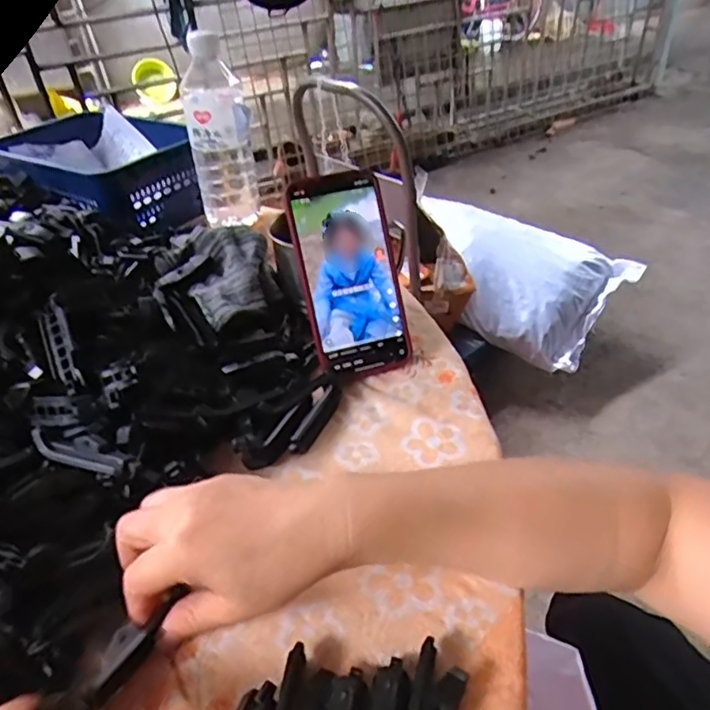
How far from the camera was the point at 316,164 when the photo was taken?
1.283m

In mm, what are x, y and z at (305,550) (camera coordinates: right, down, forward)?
(-24, 97, 290)

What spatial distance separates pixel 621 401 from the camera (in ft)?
4.942

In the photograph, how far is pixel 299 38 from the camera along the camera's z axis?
193.8 cm

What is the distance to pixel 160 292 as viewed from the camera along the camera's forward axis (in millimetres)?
494

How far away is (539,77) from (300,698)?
2.421 metres

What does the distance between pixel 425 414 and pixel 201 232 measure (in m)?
0.259

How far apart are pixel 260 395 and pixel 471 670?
0.229 meters

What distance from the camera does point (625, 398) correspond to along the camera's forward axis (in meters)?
1.514

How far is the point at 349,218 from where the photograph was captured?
47.0cm

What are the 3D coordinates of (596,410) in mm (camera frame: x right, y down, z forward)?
(609, 141, 1478)

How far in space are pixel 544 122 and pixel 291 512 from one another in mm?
2458

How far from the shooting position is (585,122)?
256.0 centimetres

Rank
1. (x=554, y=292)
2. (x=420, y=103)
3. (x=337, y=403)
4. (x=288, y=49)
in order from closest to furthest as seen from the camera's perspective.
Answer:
(x=337, y=403) → (x=554, y=292) → (x=288, y=49) → (x=420, y=103)

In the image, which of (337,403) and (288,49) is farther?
(288,49)

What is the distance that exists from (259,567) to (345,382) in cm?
21.1

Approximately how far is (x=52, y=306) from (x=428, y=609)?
322mm

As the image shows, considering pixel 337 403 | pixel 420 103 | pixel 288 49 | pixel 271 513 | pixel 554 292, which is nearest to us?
pixel 271 513

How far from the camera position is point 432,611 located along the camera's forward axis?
32.6cm

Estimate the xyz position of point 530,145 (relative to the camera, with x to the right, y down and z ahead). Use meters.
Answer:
(0.699, -0.838, 2.340)

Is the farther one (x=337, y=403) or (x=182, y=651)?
(x=337, y=403)

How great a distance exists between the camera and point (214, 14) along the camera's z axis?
72.89 inches
